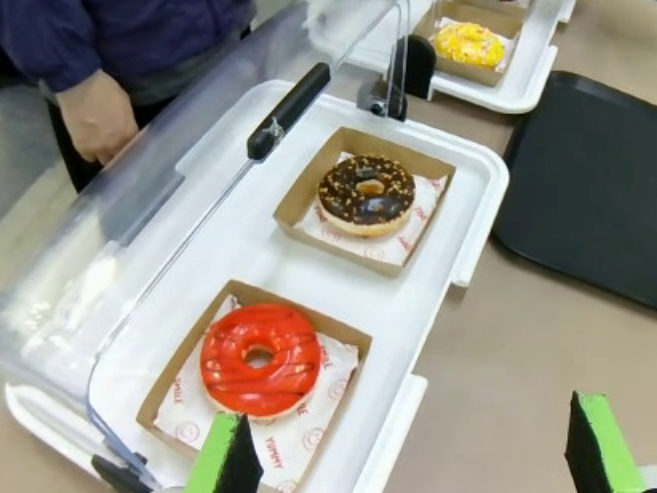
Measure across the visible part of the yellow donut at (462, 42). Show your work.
Actual size: about 9.0 cm
Edge pixels: (435, 38), (503, 48)
Apparent size = sqrt((503 - 435)^2 + (48 - 38)^2) = 69 px
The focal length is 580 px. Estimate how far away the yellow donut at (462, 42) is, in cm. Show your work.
Distance from the camera = focal length * actual size / apparent size = 580 * 9.0 / 69 = 75.7 cm
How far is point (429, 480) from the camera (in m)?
0.42
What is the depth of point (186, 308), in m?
0.48
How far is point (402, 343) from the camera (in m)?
0.48
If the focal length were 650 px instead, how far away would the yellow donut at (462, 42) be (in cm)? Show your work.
Distance from the camera = focal length * actual size / apparent size = 650 * 9.0 / 69 = 84.8 cm
